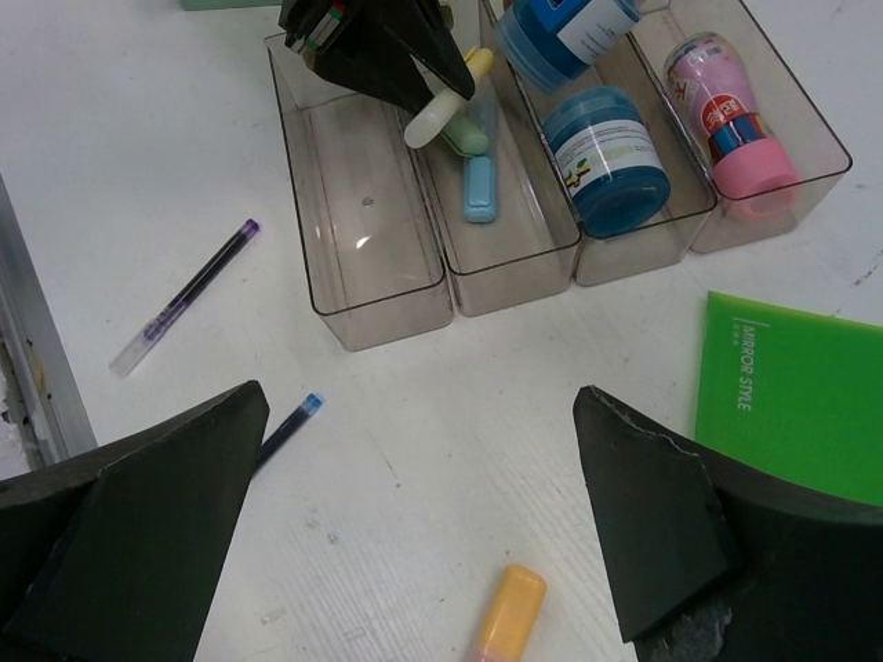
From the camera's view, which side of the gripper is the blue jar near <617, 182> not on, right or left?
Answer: left
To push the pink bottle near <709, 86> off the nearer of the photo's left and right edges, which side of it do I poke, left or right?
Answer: left
